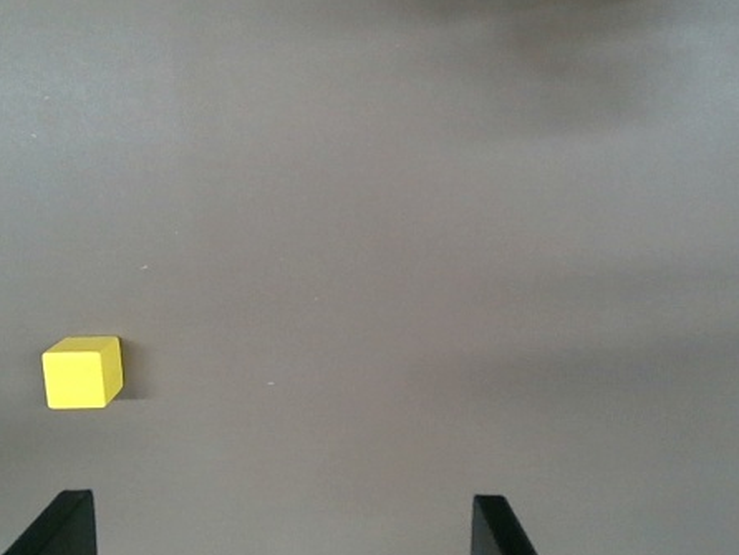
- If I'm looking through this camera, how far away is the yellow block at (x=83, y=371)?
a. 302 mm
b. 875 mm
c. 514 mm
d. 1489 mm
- c.
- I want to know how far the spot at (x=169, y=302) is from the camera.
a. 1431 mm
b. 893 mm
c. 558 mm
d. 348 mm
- c.
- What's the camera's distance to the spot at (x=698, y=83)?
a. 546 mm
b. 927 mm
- a.
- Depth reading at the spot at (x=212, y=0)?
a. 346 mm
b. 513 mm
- b.
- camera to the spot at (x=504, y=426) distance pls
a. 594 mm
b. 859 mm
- a.
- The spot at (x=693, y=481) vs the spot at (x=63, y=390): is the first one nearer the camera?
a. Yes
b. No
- b.
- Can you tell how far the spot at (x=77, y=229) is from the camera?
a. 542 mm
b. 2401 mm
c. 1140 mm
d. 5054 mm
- a.
